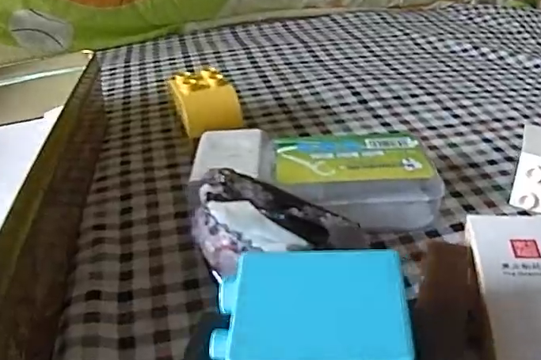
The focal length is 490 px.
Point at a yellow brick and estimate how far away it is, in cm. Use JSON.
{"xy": [205, 102], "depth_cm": 25.9}
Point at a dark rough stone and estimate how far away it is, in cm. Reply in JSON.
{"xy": [260, 217], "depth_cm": 15.7}
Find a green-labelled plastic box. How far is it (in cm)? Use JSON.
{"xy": [356, 169], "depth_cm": 21.5}
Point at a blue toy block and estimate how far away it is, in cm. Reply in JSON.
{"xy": [320, 335], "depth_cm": 9.6}
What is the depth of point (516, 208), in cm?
23.4
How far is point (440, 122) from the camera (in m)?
0.31
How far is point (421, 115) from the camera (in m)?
0.32
